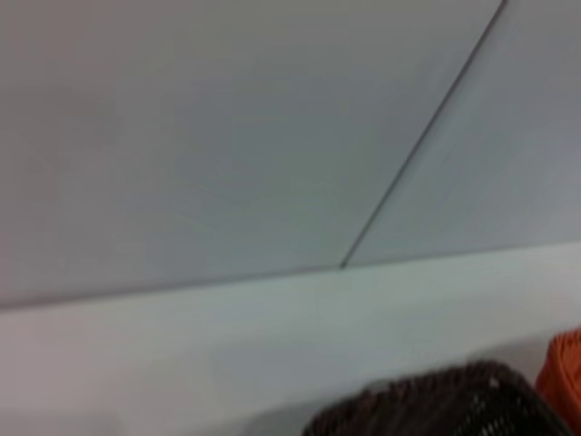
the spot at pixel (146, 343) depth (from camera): 46 cm.
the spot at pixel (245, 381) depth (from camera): 46 cm.
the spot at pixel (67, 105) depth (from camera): 33 cm.
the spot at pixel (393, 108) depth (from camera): 41 cm.
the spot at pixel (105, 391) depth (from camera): 43 cm.
